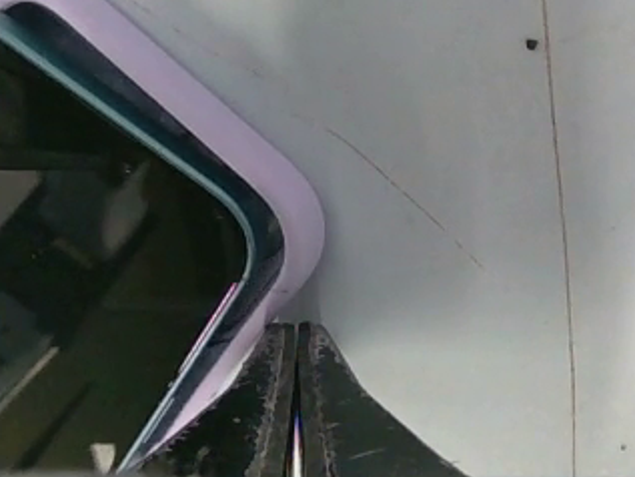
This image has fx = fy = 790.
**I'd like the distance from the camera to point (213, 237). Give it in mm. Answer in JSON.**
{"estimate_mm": 137}

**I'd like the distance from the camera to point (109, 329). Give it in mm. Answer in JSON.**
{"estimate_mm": 153}

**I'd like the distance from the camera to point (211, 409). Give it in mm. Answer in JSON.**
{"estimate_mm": 102}

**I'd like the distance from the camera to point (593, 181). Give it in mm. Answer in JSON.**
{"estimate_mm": 122}

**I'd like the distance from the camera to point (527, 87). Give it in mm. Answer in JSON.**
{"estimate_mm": 120}

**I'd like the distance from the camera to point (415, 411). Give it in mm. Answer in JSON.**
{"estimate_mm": 153}

